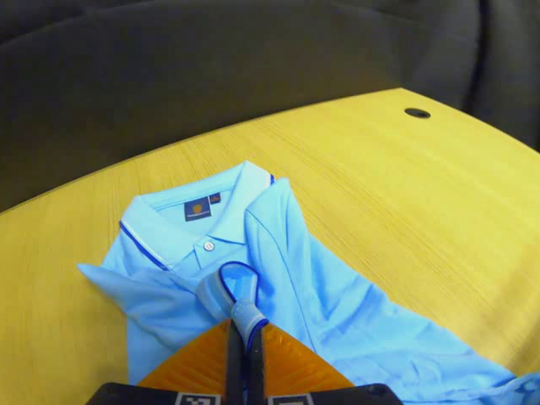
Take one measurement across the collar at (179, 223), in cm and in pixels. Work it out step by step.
Physical size ~ 14.0 cm
Edge pixels: (131, 239), (256, 198)
Apparent size = sqrt((256 - 131)**2 + (239 - 198)**2) = 132 px
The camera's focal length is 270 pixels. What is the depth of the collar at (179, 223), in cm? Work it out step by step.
Depth = focal length * physical size / apparent size = 270 * 14.0 / 132 = 28.6 cm
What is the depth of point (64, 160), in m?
0.328
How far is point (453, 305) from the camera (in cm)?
15.5
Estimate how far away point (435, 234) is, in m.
0.212
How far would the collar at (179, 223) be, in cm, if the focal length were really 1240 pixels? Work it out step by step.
Depth = focal length * physical size / apparent size = 1240 * 14.0 / 132 = 131.5 cm
